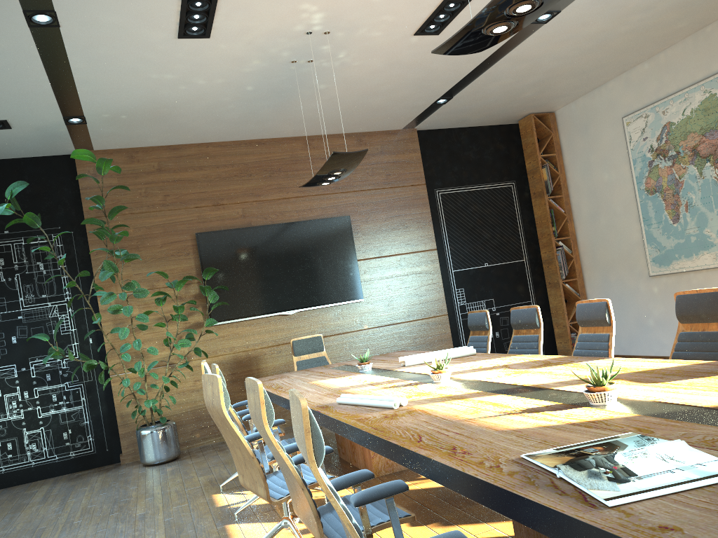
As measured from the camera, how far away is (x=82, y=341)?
287 inches

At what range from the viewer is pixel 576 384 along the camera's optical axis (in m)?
3.10

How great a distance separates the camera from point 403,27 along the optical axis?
545 centimetres

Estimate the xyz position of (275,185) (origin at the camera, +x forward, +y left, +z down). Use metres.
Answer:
(8.07, 1.09, -1.45)

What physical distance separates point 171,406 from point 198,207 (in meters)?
2.47

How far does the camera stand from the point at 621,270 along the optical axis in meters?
8.37

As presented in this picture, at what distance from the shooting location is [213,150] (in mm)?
7843

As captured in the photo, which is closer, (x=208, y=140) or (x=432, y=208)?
(x=208, y=140)

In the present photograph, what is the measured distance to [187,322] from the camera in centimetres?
760

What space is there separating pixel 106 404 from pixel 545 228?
637 cm

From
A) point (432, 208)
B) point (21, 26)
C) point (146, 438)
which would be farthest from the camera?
point (432, 208)

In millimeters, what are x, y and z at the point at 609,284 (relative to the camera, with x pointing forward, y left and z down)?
(8620, -3479, -189)

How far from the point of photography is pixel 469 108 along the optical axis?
8.27m

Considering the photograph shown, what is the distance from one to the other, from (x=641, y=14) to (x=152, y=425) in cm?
673

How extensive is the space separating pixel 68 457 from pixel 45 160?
3482 mm

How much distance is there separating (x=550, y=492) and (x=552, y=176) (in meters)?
8.25

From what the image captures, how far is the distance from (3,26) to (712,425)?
16.1ft

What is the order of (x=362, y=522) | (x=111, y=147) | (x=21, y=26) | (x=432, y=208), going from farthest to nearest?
(x=432, y=208), (x=111, y=147), (x=21, y=26), (x=362, y=522)

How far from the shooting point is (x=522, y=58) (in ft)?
22.0

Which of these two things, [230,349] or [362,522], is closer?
[362,522]

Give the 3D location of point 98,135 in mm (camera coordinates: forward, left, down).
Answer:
(6910, 2898, -1805)

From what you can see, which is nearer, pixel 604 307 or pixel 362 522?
pixel 362 522

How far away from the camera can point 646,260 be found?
789cm
